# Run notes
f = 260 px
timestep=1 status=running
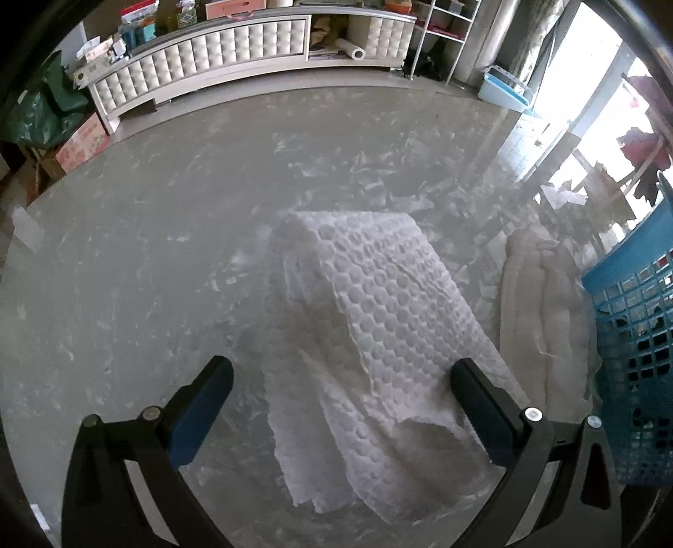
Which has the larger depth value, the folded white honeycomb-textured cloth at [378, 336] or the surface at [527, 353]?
the surface at [527, 353]
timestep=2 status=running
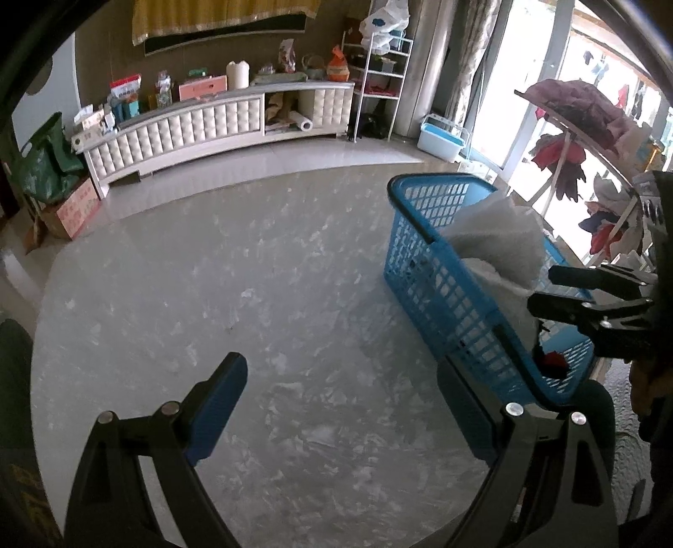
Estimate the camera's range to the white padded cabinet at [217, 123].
1131 mm
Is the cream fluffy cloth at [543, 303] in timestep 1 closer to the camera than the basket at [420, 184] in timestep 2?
yes
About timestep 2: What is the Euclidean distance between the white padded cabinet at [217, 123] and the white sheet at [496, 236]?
1500 mm
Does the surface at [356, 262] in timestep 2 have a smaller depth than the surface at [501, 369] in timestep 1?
no
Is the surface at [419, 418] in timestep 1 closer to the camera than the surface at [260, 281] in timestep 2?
yes
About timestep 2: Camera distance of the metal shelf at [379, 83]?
1413 mm
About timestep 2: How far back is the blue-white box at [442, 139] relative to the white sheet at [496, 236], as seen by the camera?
1305 mm
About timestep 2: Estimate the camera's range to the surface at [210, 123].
1107 mm
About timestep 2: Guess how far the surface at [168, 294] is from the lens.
274 mm
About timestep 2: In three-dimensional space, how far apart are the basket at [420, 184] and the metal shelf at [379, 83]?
1745 mm
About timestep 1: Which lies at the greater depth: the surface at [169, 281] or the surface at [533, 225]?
the surface at [533, 225]
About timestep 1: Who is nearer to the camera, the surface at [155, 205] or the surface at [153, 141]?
the surface at [155, 205]
